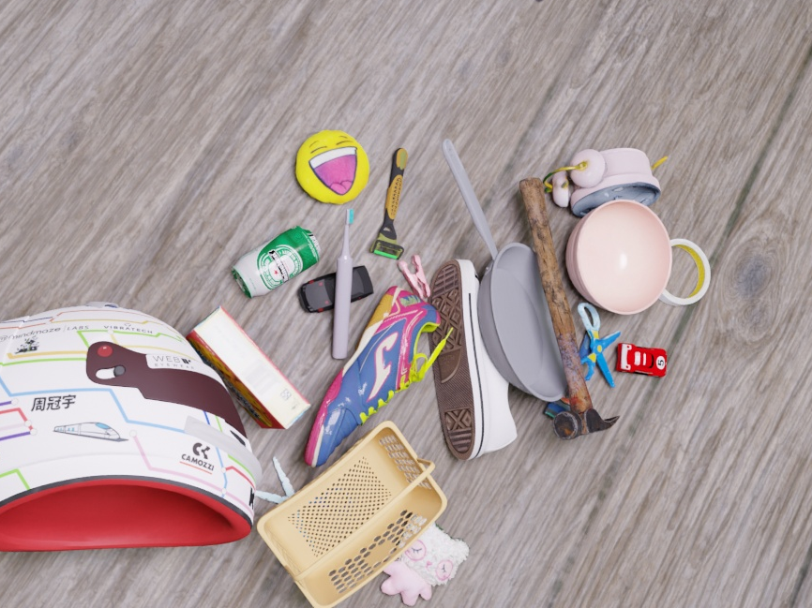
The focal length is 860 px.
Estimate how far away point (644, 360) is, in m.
1.155
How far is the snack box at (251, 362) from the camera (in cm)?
94.9
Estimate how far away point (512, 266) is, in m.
1.015
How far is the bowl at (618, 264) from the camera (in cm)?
114.4
